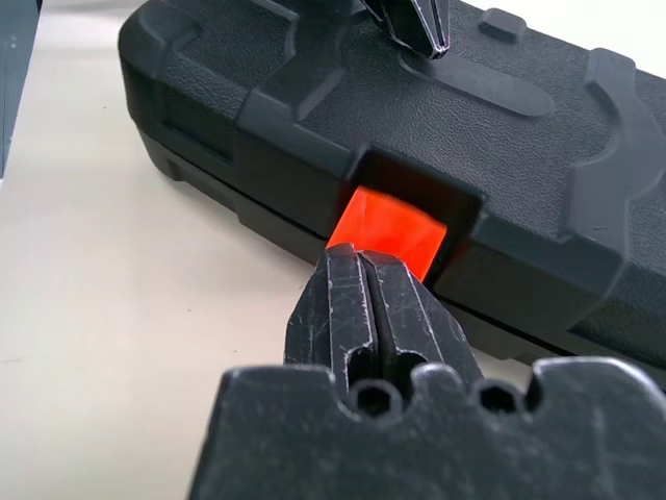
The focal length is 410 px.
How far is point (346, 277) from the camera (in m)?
0.077
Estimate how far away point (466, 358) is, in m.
0.060
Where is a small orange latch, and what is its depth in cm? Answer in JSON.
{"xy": [390, 226], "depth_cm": 11.2}
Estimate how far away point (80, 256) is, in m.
0.149
